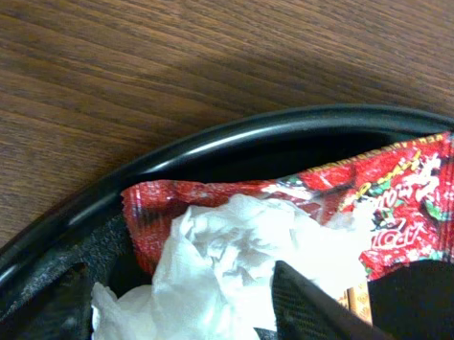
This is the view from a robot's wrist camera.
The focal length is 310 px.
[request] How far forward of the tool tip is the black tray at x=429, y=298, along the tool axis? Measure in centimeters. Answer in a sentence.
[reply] For the fingertips to be even with the black tray, the arm must advance 3.8 centimeters.
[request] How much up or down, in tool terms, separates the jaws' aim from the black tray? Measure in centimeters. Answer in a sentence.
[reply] Looking through the wrist camera, the vertical separation between the gripper's forward line and the black tray is 5.2 centimeters down.
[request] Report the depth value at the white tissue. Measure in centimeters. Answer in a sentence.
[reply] From the lens, the white tissue is about 9.2 centimeters away.
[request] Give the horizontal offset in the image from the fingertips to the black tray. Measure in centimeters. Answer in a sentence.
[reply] The side offset from the fingertips to the black tray works out to 12.3 centimeters to the right.
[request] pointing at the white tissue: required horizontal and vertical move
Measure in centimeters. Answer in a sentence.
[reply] The planar move that aligns the end effector with the white tissue is 0.8 centimeters to the right and 0.4 centimeters down.
